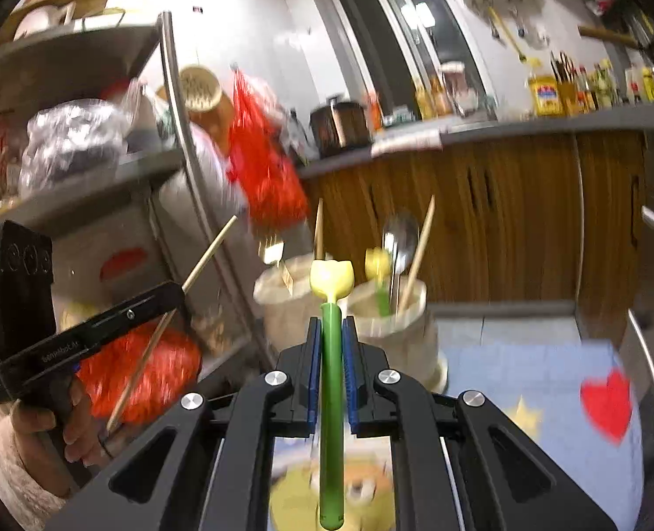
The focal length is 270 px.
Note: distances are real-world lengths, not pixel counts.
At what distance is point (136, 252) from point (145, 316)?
57.8 centimetres

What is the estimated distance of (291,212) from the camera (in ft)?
3.29

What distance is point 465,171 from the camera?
0.81 meters

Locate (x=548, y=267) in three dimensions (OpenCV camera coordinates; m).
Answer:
(0.838, 0.013, 0.767)

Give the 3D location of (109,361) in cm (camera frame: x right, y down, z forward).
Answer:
(-42.6, 19.0, 37.7)

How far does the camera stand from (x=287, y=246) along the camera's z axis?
119.3 centimetres

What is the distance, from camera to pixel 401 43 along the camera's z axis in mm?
1204

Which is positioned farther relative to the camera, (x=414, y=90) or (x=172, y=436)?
(x=414, y=90)

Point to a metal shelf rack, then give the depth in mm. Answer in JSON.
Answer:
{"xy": [169, 158], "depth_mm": 417}

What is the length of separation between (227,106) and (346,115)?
52.9 cm

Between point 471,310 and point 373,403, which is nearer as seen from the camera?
point 373,403

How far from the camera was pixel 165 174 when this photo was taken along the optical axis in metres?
0.51

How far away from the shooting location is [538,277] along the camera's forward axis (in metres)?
0.81

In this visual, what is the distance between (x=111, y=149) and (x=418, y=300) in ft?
1.70

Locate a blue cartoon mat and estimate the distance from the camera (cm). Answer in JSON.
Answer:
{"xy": [529, 367], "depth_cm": 21.7}

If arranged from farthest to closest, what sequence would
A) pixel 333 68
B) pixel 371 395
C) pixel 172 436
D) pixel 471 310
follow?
pixel 333 68 → pixel 471 310 → pixel 371 395 → pixel 172 436

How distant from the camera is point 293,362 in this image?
0.294 ft

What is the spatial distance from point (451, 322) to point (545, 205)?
2.126ft

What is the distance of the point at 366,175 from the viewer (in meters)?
1.03
